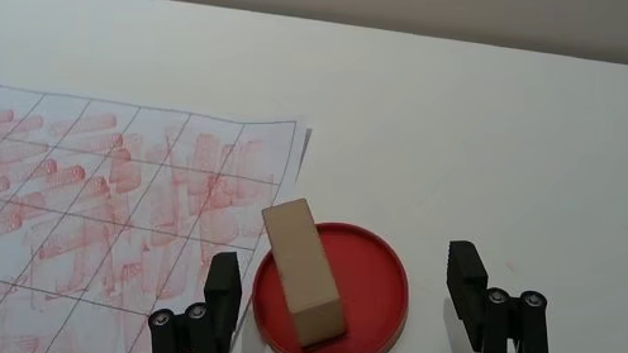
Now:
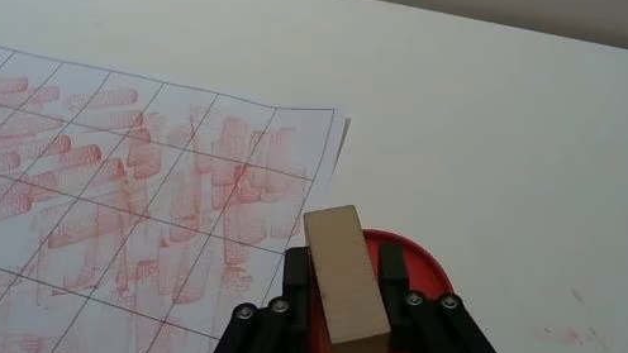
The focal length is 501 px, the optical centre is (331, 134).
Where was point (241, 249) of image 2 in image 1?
[216, 248]
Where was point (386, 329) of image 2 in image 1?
[335, 287]
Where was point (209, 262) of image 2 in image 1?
[188, 261]
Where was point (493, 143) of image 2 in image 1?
[436, 143]
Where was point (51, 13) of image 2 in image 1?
[32, 50]
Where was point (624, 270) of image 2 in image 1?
[552, 243]
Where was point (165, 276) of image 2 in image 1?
[148, 276]
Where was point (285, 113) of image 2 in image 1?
[252, 127]
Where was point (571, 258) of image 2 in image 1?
[506, 236]
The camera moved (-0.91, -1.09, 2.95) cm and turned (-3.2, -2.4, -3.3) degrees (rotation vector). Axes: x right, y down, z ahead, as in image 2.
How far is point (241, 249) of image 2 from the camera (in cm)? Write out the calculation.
In image 1: (216, 248)
Lens distortion: small
With the camera's turn undone = (216, 248) rotated by (3.2, 2.4, 3.3) degrees = (234, 212)
Disparity in y = 212 - 249 = -37 px
Pixels from centre = 212 - 134 = 78 px
Depth = (focal length * move down - pixels from centre * move ahead) / disparity = (501 * (-1.09) - 78 * 2.95) / (-37) = (-546.09 - 230.1) / (-37) = -776.19 / (-37) = 21.0 cm
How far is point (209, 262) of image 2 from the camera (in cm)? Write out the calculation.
In image 1: (188, 261)
Lens distortion: small
With the camera's turn undone = (188, 261) rotated by (3.2, 2.4, 3.3) degrees = (206, 223)
Disparity in y = 223 - 262 = -39 px
Pixels from centre = 223 - 134 = 89 px
Depth = (focal length * move down - pixels from centre * move ahead) / disparity = (501 * (-1.09) - 89 * 2.95) / (-39) = (-546.09 - 262.55) / (-39) = -808.64 / (-39) = 20.7 cm
